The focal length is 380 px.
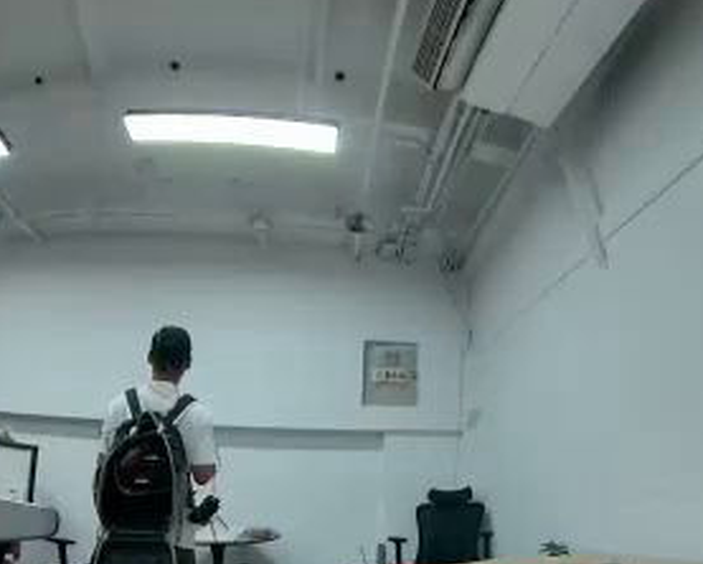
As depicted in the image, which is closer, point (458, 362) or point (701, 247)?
point (701, 247)

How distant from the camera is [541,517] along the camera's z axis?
5.319 ft

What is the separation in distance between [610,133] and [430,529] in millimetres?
2674

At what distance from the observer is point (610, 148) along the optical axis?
5.348 feet

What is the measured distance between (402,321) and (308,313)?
778 millimetres

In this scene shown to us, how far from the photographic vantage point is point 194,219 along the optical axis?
327.6 centimetres

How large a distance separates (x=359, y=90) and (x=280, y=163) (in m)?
0.817

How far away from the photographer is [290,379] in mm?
2965

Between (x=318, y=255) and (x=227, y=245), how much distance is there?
0.785 m

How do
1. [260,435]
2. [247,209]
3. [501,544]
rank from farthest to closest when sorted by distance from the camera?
1. [247,209]
2. [260,435]
3. [501,544]

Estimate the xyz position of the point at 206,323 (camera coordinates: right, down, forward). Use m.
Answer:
(-1.159, 0.298, 3.135)

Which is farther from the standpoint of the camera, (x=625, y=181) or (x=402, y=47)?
(x=402, y=47)

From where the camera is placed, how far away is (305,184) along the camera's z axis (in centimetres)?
318.1

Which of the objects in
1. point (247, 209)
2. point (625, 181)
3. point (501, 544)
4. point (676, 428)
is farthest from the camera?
point (247, 209)

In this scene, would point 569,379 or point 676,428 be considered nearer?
point 676,428

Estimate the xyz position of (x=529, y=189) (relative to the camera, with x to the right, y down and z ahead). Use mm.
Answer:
(1127, -660, 2409)

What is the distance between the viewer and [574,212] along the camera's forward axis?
184.7 centimetres

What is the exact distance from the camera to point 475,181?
2.875 meters

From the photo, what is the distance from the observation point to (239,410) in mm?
2835

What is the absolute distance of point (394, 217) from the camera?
3.249 metres

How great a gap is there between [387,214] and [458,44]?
5.413 ft

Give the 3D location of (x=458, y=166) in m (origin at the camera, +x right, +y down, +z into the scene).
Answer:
(0.690, -0.810, 2.612)

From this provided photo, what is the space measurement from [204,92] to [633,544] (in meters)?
3.457
